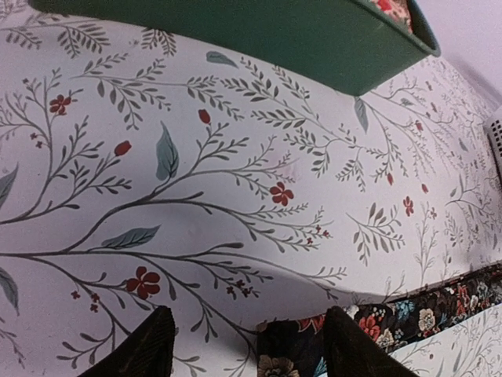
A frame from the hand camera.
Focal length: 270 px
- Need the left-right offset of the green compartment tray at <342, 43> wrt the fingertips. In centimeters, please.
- Maybe 5.9 centimeters right.
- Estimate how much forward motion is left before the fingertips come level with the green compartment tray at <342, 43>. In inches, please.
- The green compartment tray at <342, 43>: 4.3 inches.
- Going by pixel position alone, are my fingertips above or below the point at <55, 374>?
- In the shot, the fingertips are above the point at <55, 374>.
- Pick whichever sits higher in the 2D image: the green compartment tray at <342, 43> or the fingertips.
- The green compartment tray at <342, 43> is higher in the 2D image.
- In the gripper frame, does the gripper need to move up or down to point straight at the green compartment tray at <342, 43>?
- Go up.
